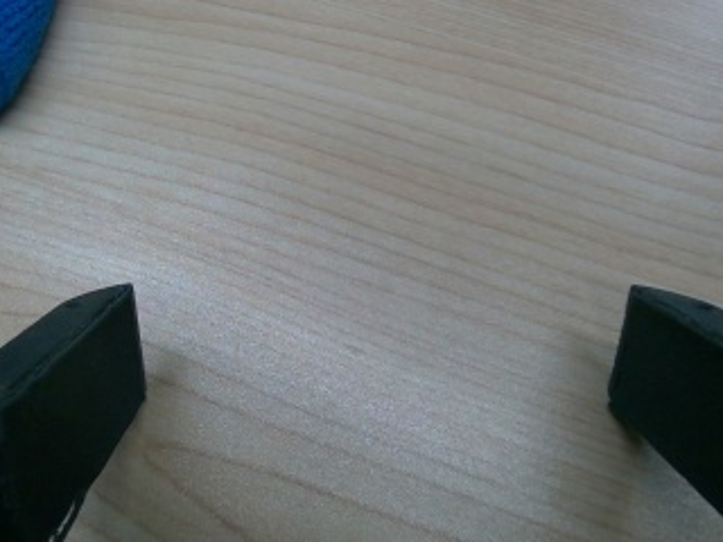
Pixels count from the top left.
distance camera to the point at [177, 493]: 8.8 cm
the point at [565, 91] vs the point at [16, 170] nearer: the point at [16, 170]
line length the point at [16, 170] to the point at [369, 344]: 9.8 cm
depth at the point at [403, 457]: 9.3 cm
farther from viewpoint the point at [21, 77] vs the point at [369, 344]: the point at [21, 77]
